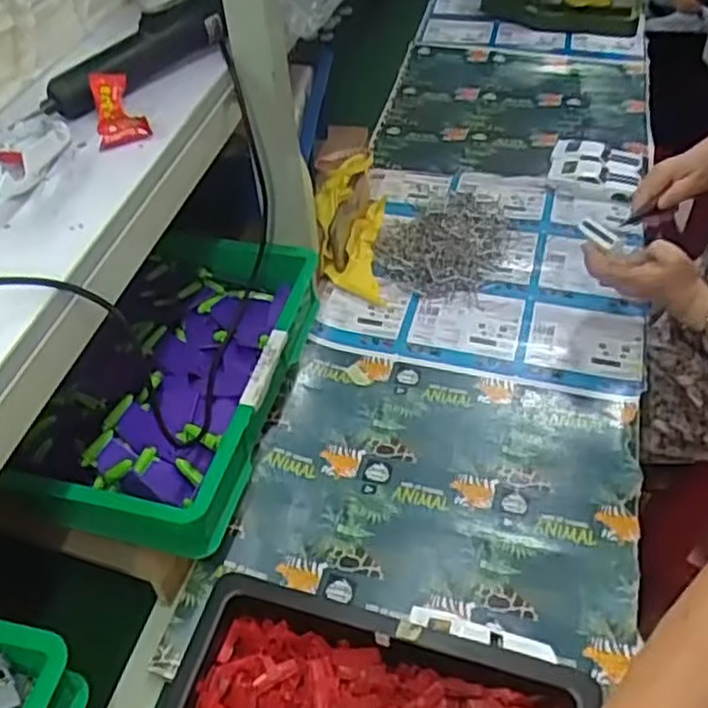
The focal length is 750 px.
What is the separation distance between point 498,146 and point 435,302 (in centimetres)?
39.6

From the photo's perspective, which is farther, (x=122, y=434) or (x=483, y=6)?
(x=483, y=6)

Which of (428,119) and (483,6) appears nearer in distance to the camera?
(428,119)

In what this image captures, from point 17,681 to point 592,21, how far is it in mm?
1391

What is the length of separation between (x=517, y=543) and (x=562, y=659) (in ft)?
0.380

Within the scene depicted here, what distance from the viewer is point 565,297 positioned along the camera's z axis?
3.318ft

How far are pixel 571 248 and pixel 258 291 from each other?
46.6 cm

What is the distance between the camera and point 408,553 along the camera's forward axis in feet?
2.489

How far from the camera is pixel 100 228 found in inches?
21.28

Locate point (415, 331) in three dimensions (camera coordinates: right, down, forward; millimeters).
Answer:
(79, -30, 979)

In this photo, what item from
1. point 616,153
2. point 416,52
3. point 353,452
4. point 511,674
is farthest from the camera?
point 416,52

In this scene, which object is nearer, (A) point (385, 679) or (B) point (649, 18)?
(A) point (385, 679)

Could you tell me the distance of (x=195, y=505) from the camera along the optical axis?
665 mm

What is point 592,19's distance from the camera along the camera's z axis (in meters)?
1.394

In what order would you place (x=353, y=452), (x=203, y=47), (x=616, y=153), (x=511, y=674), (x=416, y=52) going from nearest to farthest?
(x=511, y=674)
(x=203, y=47)
(x=353, y=452)
(x=616, y=153)
(x=416, y=52)

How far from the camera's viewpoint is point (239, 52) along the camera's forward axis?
71.1 centimetres

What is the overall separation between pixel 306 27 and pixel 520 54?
73.9 centimetres

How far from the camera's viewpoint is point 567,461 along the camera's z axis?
2.748ft

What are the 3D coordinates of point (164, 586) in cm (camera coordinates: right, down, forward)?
(-17.9, 22.0, 70.5)

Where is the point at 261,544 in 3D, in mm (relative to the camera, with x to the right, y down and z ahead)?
(-95, 193, 763)

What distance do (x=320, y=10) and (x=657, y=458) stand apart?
2.461 ft

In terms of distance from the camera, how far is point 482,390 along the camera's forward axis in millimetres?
900

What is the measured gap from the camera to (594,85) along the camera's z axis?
1.325 metres
